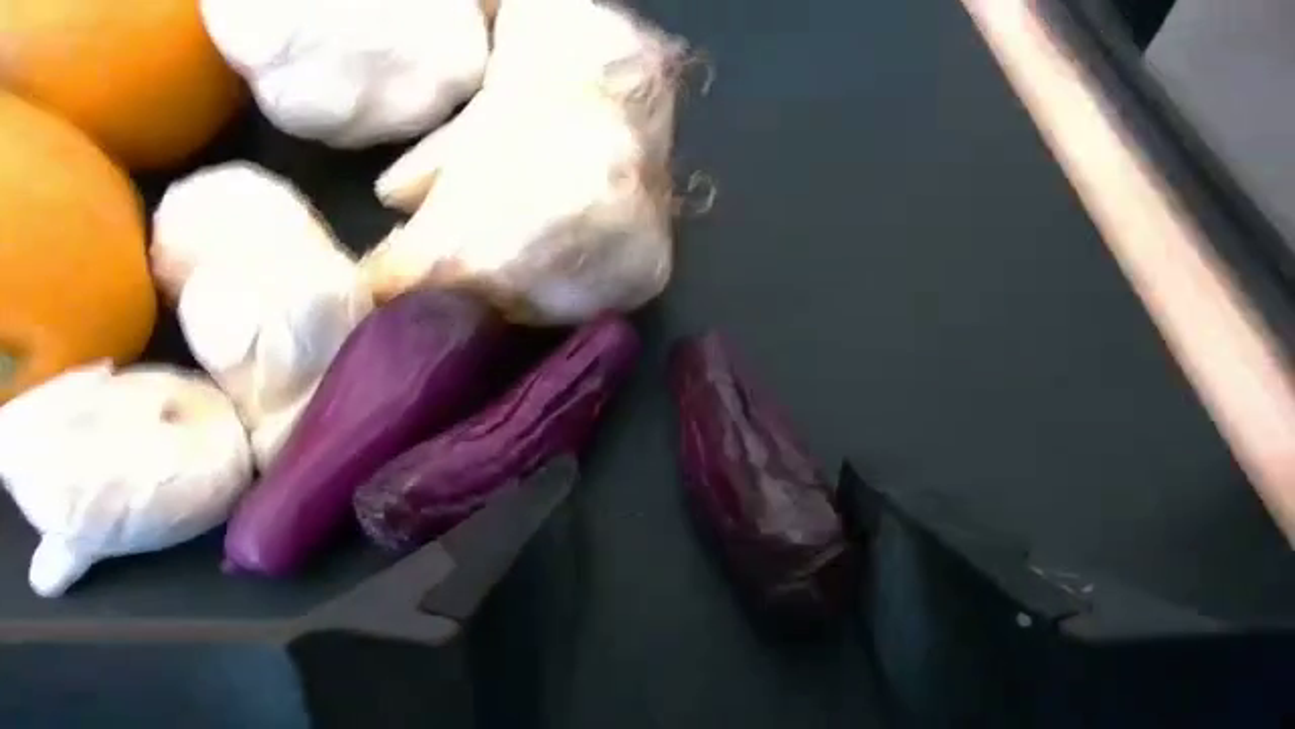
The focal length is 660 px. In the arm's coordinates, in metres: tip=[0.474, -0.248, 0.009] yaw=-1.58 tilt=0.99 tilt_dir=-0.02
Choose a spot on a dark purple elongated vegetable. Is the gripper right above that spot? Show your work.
Dark purple elongated vegetable: at (438, 482)
Going straight down, the gripper lands at: (713, 487)
Gap right in the picture ≈ -0.042 m
Gap up in the picture ≈ -0.005 m
Picture right, in the arm's axes = (cos(yaw), sin(yaw)) = (cos(-1.58), sin(-1.58)) = (-0.009, -1.000)
Picture up, in the arm's axes = (-sin(yaw), cos(yaw)) = (1.000, -0.009)
Move = gap right × picture right + gap up × picture up = -0.042 × (-0.009, -1.000) + (-0.005) × (1.000, -0.009) = (-0.005, 0.042) m
New position = tip + move = (0.474, -0.248) + (-0.005, 0.042) = (0.469, -0.206) m
Length of the move = √((-0.005)² + 0.042²) = 0.042 m
Lined up (within 0.02 m)? 0.042 ≥ 0.02, so no
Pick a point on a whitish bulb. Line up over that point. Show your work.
Whitish bulb: at (124, 442)
Going straight down, the gripper lands at: (713, 487)
Gap right in the picture ≈ -0.089 m
Gap up in the picture ≈ -0.001 m
Picture right, in the arm's axes = (cos(yaw), sin(yaw)) = (cos(-1.58), sin(-1.58)) = (-0.009, -1.000)
Picture up, in the arm's axes = (-sin(yaw), cos(yaw)) = (1.000, -0.009)
Move = gap right × picture right + gap up × picture up = -0.089 × (-0.009, -1.000) + (-0.001) × (1.000, -0.009) = (0.000, 0.089) m
New position = tip + move = (0.474, -0.248) + (0.000, 0.089) = (0.474, -0.159) m
Length of the move = √(0.000² + 0.089²) = 0.089 m
Already lined up (within 0.02 m)? 0.089 ≥ 0.02, so no
